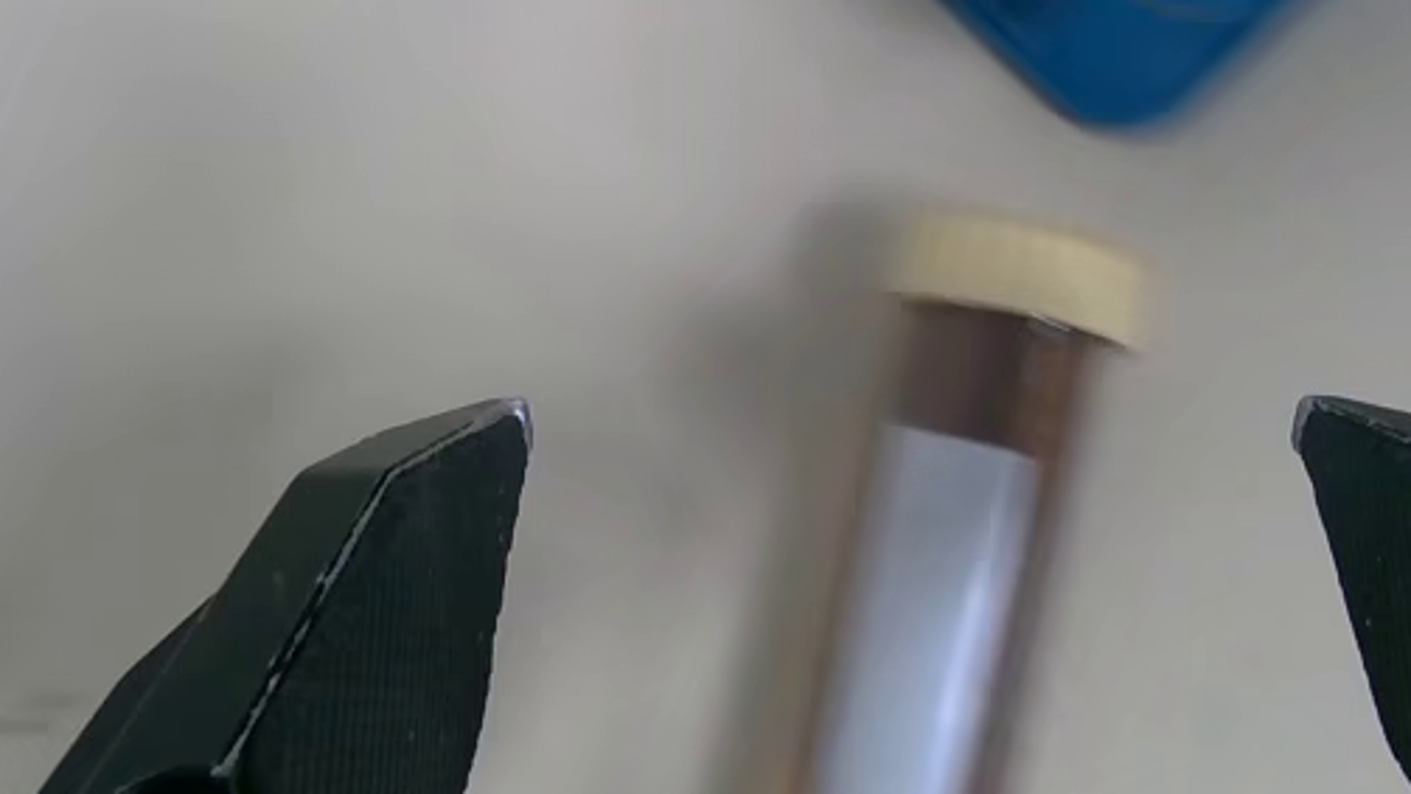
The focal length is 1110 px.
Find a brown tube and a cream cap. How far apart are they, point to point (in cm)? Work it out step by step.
Brown tube: pixel (1014, 307), depth ≈ 14.2 cm
Cream cap: pixel (963, 259), depth ≈ 14.7 cm
Offset in the image plane ≈ 0.9 cm
Depth offset = 14.7 - 14.2 = 0.5 cm
Straight-line distance = sqrt(offset in the image plane^2 + depth offset^2) = sqrt(0.9^2 + 0.5^2) = 1.0 cm
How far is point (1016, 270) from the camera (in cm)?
14.3
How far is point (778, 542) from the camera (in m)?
0.164
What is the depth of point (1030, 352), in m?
0.142
